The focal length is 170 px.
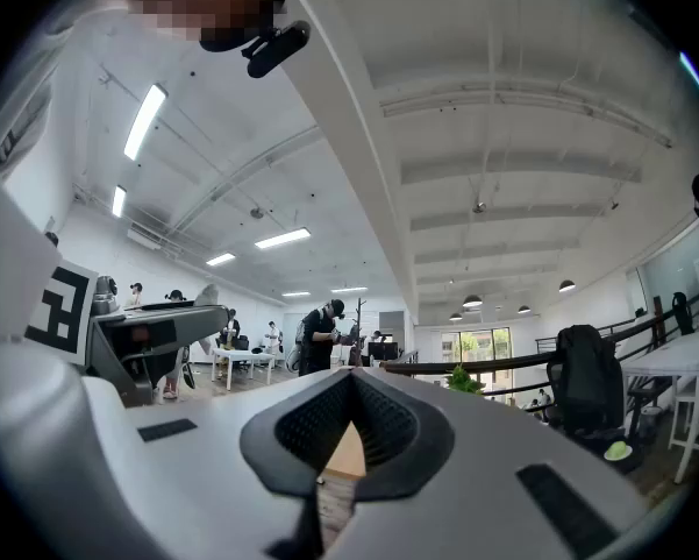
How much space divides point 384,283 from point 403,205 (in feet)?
12.211

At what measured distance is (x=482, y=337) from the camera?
5.318 meters

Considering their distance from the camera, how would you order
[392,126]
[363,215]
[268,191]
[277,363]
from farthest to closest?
1. [277,363]
2. [363,215]
3. [268,191]
4. [392,126]

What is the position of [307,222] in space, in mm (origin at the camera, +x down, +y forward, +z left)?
(-1267, 3754, 927)

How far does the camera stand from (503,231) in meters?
3.384

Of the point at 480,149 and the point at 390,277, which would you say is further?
the point at 390,277

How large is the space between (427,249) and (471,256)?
132.3 centimetres

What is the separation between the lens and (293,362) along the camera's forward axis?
2132 mm

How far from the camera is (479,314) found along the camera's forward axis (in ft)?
19.405

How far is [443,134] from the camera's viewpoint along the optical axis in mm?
1753

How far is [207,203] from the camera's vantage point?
8.951 ft

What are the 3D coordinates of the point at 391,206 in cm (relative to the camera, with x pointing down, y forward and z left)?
(-58.1, 131.7, -33.0)

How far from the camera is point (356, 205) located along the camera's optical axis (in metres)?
3.241

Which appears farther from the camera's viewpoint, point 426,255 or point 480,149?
point 426,255

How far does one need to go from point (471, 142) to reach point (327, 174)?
85.83 inches

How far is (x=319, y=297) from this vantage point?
20.900 ft

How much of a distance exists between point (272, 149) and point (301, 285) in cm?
526.1

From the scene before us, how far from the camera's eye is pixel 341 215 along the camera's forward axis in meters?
3.525

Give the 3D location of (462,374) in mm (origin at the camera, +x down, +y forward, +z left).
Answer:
(511, 790, -614)

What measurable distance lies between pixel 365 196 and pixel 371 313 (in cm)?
518.7

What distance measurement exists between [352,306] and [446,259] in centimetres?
338.6

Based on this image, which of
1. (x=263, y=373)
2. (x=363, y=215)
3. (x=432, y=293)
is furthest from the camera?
(x=432, y=293)

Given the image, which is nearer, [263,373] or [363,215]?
[363,215]
